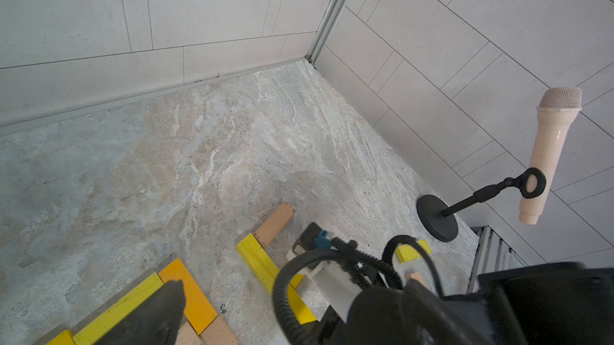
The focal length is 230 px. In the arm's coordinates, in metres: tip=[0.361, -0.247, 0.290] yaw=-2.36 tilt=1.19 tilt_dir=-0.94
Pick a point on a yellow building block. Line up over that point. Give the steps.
Yellow building block: at (200, 314)
Going straight down, the gripper lands at: (216, 334)
Offset right in the image: about -0.024 m
Offset up in the image: about 0.020 m
Image right, in the arm's axes = (cos(yaw), sin(yaw)) = (cos(-2.36), sin(-2.36)) = (-0.710, -0.704)
Image up, in the arm's axes = (-sin(yaw), cos(yaw)) = (0.704, -0.710)
Move = offset right * image right + offset up * image up = -0.024 * (-0.710, -0.704) + 0.020 * (0.704, -0.710) = (0.031, 0.003) m
Target = tip + move = (0.361, -0.247) + (0.031, 0.003) = (0.392, -0.244) m
Length of the move = sqrt(0.031^2 + 0.003^2) = 0.031 m
Lined up before the move (within 0.02 m)? 0.031 >= 0.02, so no
